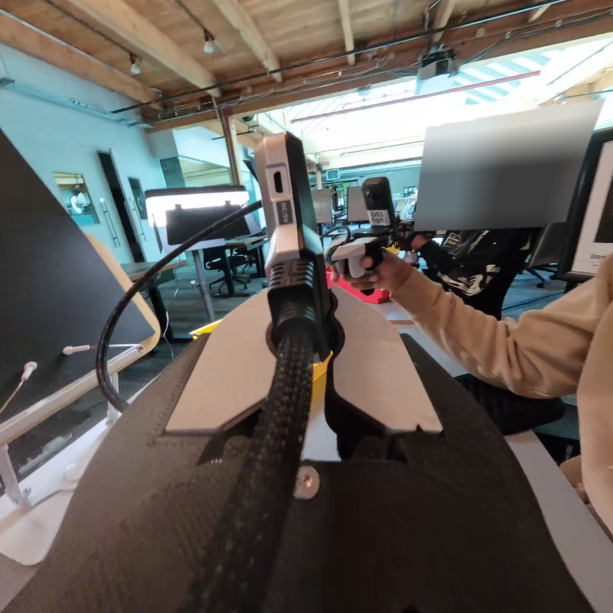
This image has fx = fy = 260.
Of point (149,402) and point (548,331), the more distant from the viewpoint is point (548,331).
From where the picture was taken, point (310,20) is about 3.49 metres away.
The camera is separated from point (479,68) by 4.21 metres.
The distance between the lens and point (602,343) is 0.32 metres.
